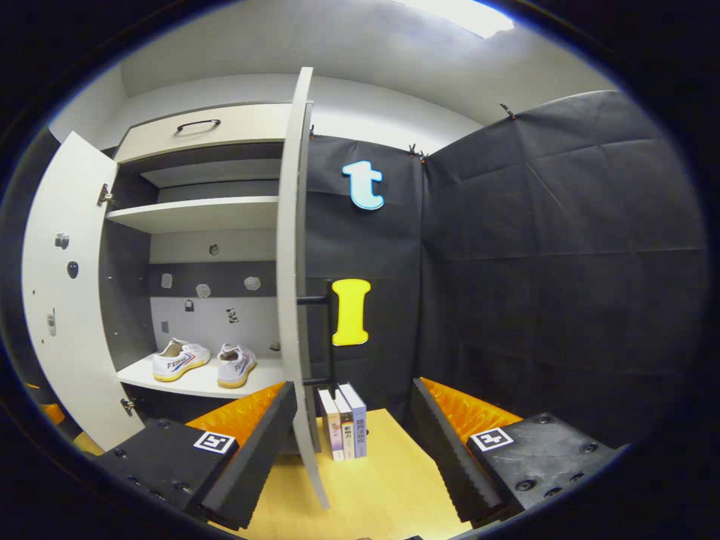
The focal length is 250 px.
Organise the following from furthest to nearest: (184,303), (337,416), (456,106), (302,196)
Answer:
(456,106) → (184,303) → (337,416) → (302,196)

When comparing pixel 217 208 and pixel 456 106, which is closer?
pixel 217 208

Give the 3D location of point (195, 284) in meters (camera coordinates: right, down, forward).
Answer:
(-0.510, 0.048, 0.617)

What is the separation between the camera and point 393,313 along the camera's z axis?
3.543ft

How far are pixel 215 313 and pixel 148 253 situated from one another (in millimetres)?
341

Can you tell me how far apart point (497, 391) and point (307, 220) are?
1.066 m

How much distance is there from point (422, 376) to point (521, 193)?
101.5 cm

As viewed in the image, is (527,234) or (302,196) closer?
(302,196)

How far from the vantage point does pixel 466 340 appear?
2.808ft

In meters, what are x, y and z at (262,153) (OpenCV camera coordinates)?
(-0.250, -0.348, 0.522)

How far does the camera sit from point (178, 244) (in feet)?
1.982

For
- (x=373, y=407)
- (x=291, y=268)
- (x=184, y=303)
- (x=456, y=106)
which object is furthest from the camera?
(x=456, y=106)

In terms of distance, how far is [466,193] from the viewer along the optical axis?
0.883 metres

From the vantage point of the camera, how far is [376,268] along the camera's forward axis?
1.056 meters

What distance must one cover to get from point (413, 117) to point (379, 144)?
21.15 inches

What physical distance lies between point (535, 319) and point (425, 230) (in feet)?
2.340

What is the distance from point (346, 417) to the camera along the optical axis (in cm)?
52.6

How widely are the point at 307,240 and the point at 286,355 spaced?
2.661 feet

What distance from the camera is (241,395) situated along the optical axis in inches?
15.42

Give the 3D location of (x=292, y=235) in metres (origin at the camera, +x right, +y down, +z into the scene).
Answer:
(-0.058, -0.034, 0.199)

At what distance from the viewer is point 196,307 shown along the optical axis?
0.615 m

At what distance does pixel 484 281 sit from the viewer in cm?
80.0

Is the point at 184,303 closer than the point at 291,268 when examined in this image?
No
